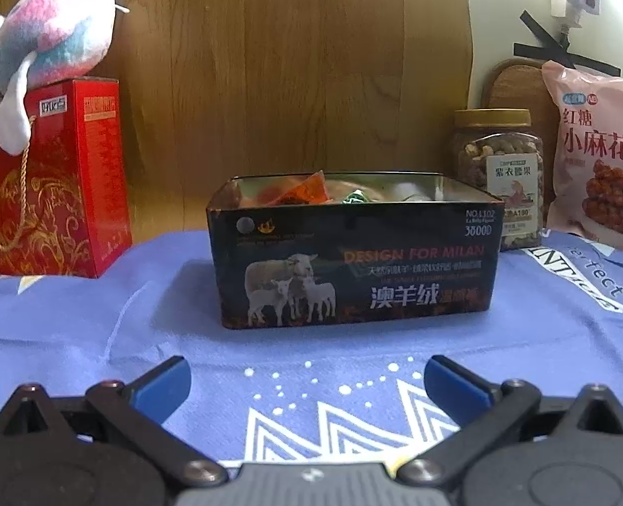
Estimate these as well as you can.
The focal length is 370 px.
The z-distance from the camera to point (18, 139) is 244 millimetres.
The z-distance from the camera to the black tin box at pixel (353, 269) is 243 millimetres.
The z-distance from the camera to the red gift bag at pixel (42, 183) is 292 millimetres.
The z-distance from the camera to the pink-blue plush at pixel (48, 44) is 229 millimetres.
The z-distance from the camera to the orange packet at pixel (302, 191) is 308 millimetres.
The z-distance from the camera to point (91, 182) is 314 millimetres.
